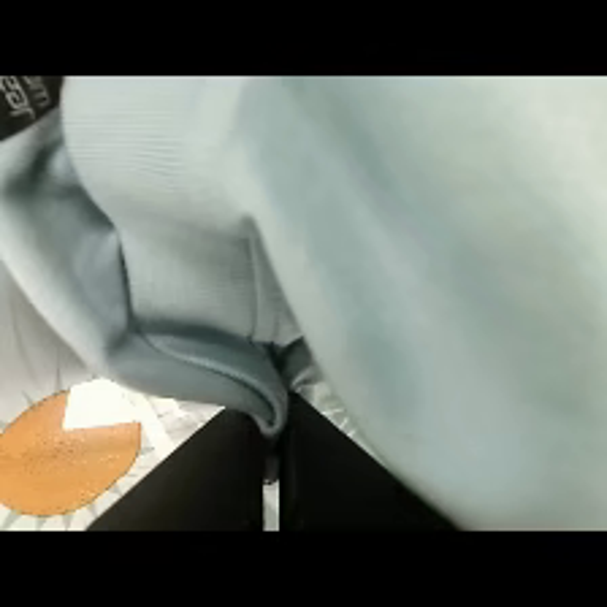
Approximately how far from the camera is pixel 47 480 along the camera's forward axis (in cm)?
16.4

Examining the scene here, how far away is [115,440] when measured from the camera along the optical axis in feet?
0.560

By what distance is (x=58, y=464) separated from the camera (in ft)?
0.538

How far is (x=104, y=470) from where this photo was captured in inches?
6.77

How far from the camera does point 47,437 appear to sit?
0.160 meters

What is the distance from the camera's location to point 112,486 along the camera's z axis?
6.90 inches

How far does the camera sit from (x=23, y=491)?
16.1 centimetres

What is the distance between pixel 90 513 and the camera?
0.574 feet

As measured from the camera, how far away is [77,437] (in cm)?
16.4
